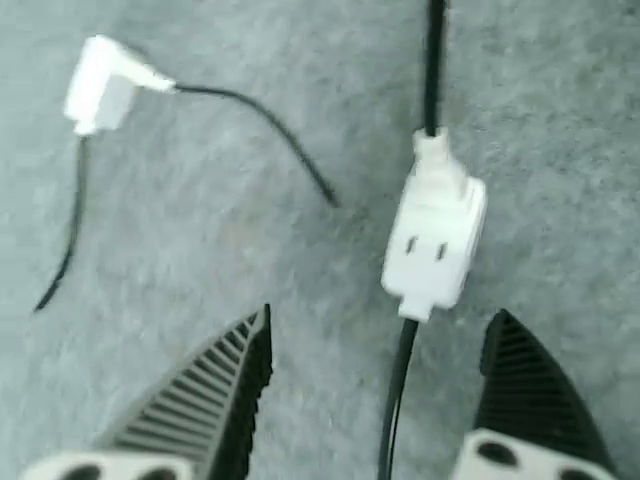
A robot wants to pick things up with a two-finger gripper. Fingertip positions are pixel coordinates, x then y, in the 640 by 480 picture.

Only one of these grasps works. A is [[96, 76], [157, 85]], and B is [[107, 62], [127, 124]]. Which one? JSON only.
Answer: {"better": "B", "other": "slips"}

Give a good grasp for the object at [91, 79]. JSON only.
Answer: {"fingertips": [[116, 41], [134, 121]]}

